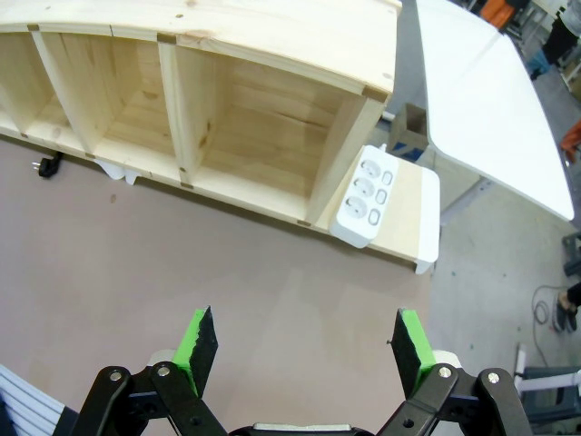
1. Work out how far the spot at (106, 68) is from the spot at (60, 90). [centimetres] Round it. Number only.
10
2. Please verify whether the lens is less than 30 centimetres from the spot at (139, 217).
no
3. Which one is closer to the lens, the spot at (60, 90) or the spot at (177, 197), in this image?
spot at (60, 90)
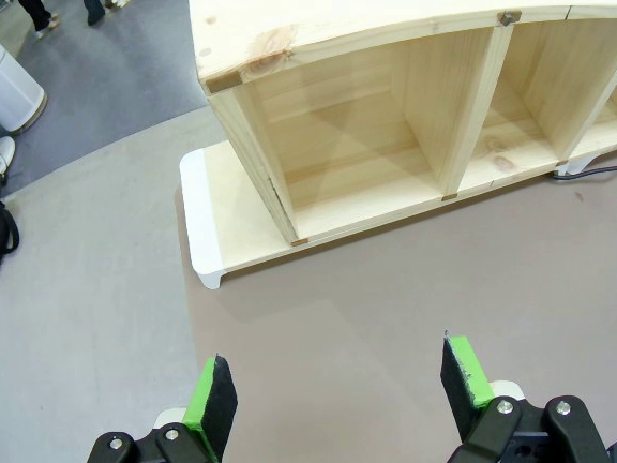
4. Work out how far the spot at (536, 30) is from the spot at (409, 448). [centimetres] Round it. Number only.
54
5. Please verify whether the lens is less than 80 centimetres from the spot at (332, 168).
yes
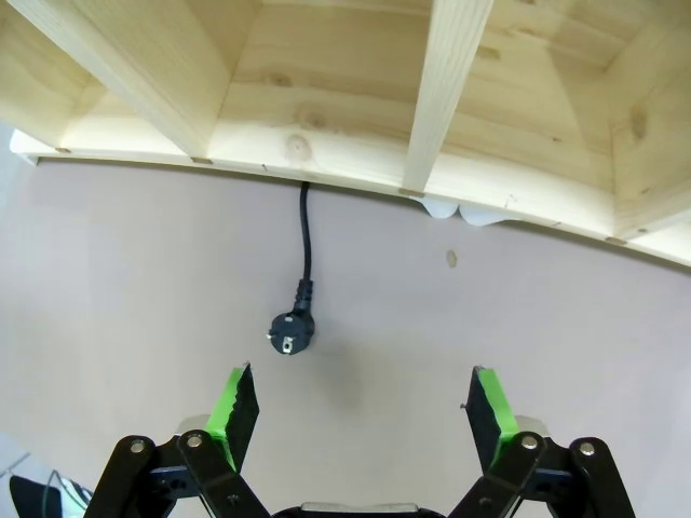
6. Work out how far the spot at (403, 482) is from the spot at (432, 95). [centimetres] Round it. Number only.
33
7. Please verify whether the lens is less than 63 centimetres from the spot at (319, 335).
yes
